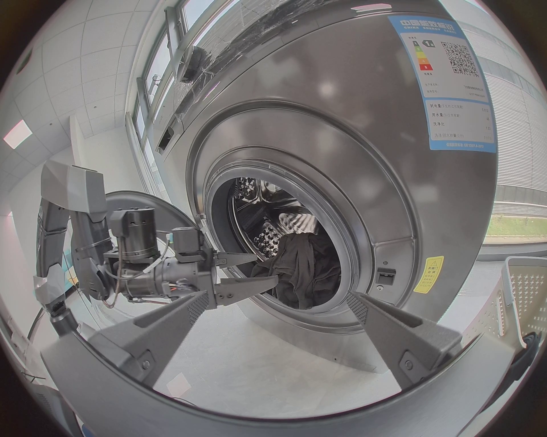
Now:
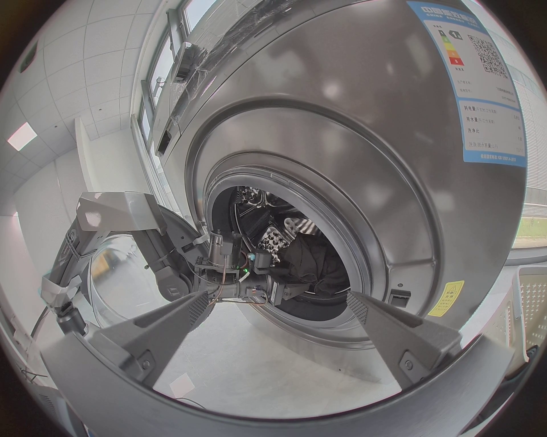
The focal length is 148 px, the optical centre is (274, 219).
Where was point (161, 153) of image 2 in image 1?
[162, 149]
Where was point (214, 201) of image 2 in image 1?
[214, 194]
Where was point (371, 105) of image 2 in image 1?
[354, 108]
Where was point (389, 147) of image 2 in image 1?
[369, 142]
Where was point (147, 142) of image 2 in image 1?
[141, 140]
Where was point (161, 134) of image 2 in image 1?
[163, 131]
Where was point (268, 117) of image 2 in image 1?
[267, 117]
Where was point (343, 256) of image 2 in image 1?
[334, 239]
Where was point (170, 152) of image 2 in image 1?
[171, 148]
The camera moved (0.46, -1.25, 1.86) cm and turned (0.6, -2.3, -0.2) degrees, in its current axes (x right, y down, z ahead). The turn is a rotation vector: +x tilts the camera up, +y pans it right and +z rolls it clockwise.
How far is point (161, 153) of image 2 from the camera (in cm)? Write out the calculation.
In image 1: (162, 149)
Lens distortion: too large to triangulate
Depth ≈ 29.4 cm
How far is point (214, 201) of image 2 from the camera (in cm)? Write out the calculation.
In image 1: (214, 194)
Lens distortion: small
Corrected for the turn = (214, 194) rotated by (-0.6, 2.3, 0.2) degrees = (221, 196)
Shift in x = 221 - 214 = 7 px, too small to triangulate
Depth ≈ 23.8 cm
